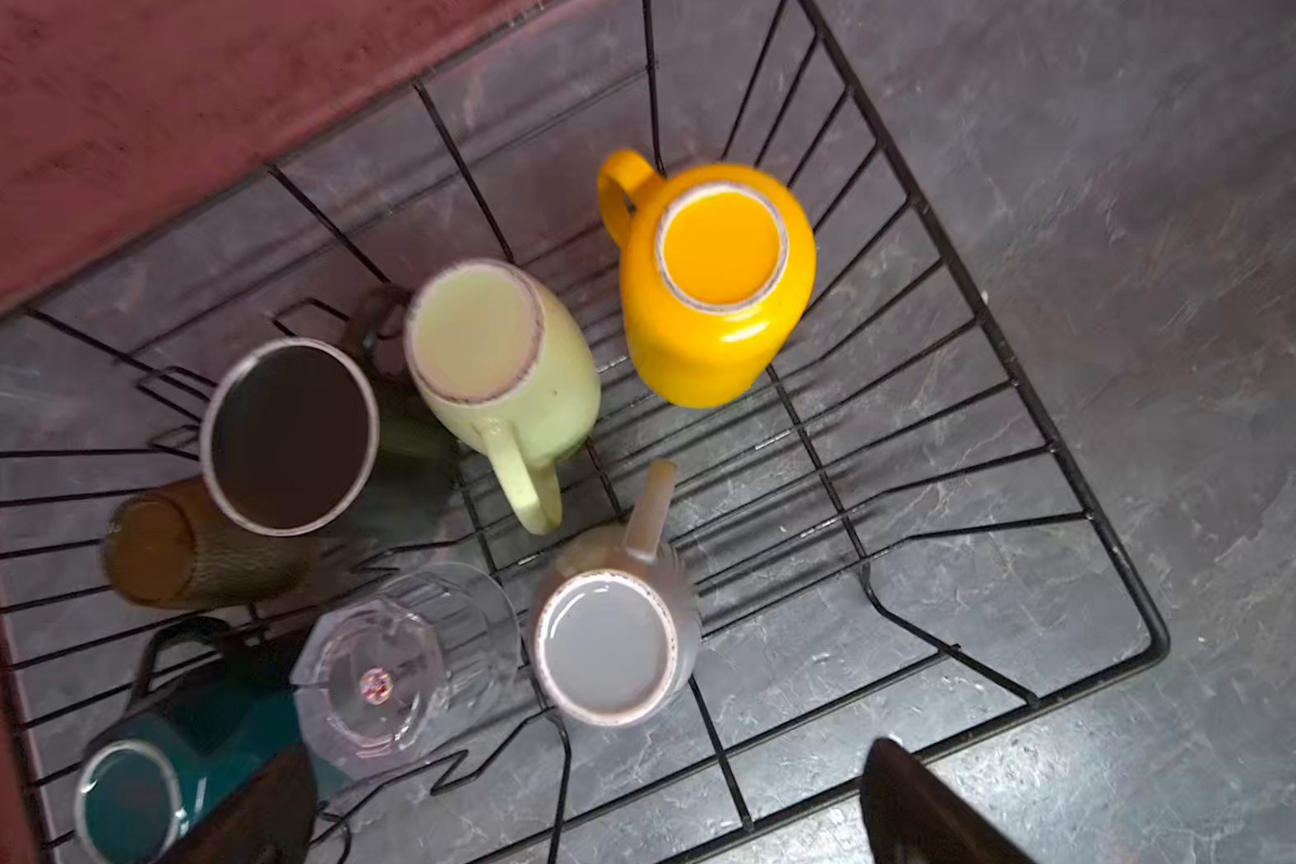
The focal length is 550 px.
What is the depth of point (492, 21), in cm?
39.3
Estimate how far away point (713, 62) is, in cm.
36.3
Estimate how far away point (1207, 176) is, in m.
0.314
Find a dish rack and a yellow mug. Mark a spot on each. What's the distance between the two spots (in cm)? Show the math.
Dish rack: pixel (798, 486), depth ≈ 32.6 cm
Yellow mug: pixel (716, 242), depth ≈ 22.0 cm
Gap in the image plane ≈ 12.1 cm
Depth gap = 32.6 - 22.0 = 10.6 cm
Distance = √(gap in the image plane² + depth gap²) = √(12.1² + 10.6²) = 16.1 cm
